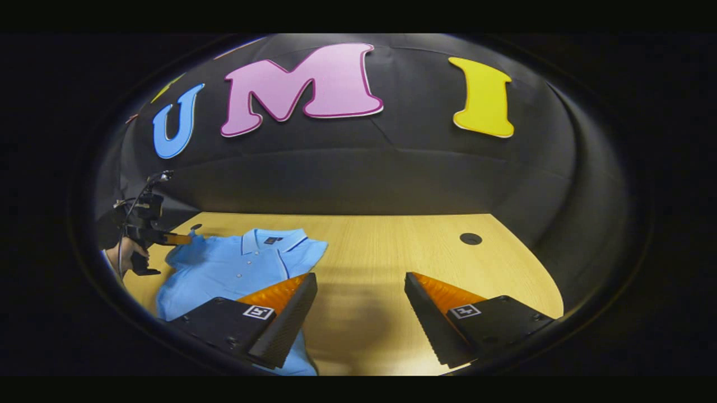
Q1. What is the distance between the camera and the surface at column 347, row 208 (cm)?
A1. 48.7 cm

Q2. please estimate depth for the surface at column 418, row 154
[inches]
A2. 13.5 in

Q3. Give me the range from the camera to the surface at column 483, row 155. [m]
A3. 0.307 m

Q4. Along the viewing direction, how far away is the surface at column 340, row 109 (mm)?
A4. 275 mm

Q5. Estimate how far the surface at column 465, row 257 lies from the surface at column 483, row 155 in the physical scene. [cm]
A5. 28.7 cm

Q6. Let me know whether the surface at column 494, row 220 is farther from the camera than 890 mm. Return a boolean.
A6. false

